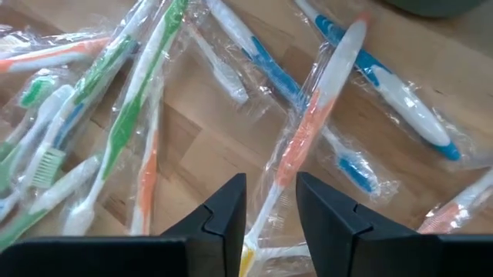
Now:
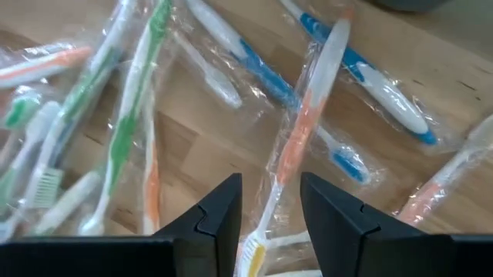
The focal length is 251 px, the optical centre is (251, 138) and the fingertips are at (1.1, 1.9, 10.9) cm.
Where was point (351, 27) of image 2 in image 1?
[367, 30]
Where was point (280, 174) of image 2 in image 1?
[279, 175]
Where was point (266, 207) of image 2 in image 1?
[261, 210]
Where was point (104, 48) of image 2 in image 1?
[120, 36]
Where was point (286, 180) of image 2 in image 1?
[286, 182]
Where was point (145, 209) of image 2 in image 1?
[137, 200]
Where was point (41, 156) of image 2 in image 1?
[47, 135]
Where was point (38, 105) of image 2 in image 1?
[53, 86]
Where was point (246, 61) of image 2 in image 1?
[256, 57]
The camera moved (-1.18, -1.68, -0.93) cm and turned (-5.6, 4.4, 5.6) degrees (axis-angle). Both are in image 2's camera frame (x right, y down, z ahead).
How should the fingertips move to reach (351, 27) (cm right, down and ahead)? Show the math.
Match in image 1: (367, 30)
Lens distortion: small
Without the rotation = (367, 30) rotated by (5.6, -4.4, -5.6) degrees = (337, -7)
Shift in y = -7 - 27 = -34 px
Pixels from centre = -7 - 138 = -145 px
Depth = (focal length * move down - pixels from centre * move ahead) / shift = (251 * (-1.68) - (-145) * (-0.93)) / (-34) = (-421.68 - 134.85) / (-34) = -556.53 / (-34) = 16.4 cm
Right of the camera ≈ 6.6 cm
Down from the camera ≈ -7.4 cm
From the fingertips = (right, down, depth) - fingertips = (6.6, -7.4, 16.4) - (1.1, 1.9, 10.9) = (5.5, -9.3, 5.5) cm
Would the fingertips close on that exact spot? no
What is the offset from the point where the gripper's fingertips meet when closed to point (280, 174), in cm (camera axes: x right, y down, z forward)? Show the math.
Match in image 1: (279, 175)
Lens distortion: small
Without the rotation = (279, 175) rotated by (5.6, -4.4, -5.6) degrees = (262, 148)
Shift in y = 148 - 174 = -26 px
Pixels from centre = 148 - 138 = 10 px
Depth = (focal length * move down - pixels from centre * move ahead) / shift = (251 * (-1.68) - 10 * (-0.93)) / (-26) = (-421.68 - (-9.3)) / (-26) = -412.38 / (-26) = 15.9 cm
Right of the camera = (x - centre x) * depth / focal length = (280 - 251) * 15.9 / 251 = 1.8 cm
Down from the camera = (y - centre y) * depth / focal length = (174 - 138) * 15.9 / 251 = 2.3 cm
From the fingertips = (right, down, depth) - fingertips = (1.8, 2.3, 15.9) - (1.1, 1.9, 10.9) = (0.7, 0.4, 5.0) cm
Would the fingertips close on that exact spot? no
